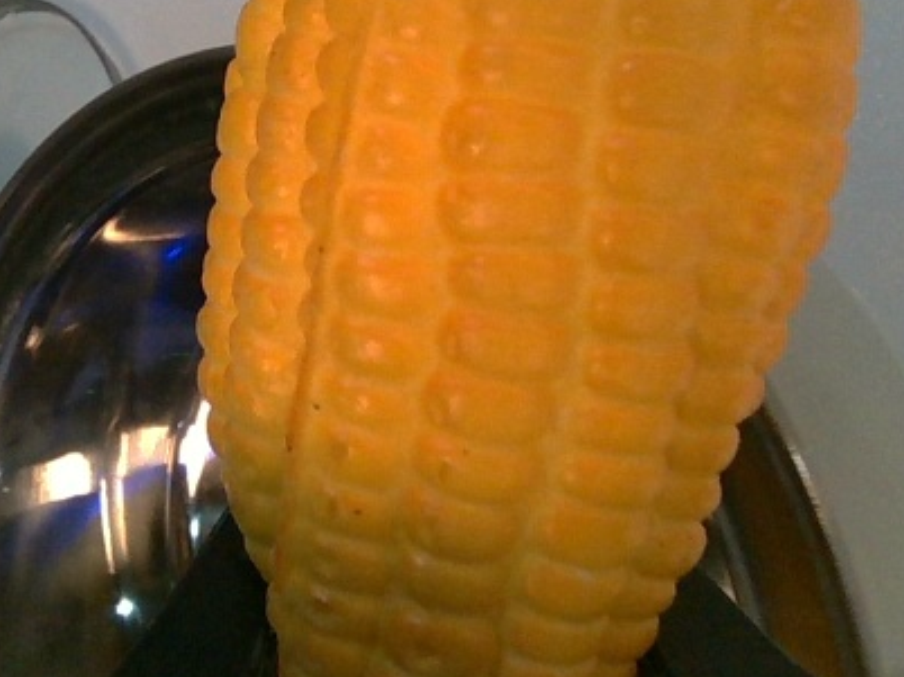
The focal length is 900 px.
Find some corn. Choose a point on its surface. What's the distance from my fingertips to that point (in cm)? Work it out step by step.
Where the fingertips would meet: pixel (419, 448), depth ≈ 10.0 cm
Corn: pixel (529, 262), depth ≈ 6.1 cm
Ahead = object depth − fingertip depth = 6.1 − 10.0 = -3.9 cm
Right of the fingertips ≈ 0.4 cm
Down from the fingertips ≈ -2.1 cm
Distance = √(ahead² + right² + down²) = √((-3.9)² + 0.4² + (-2.1)²) = 4.4 cm
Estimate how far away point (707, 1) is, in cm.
6.0
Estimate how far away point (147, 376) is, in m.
0.269
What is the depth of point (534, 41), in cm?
6.1
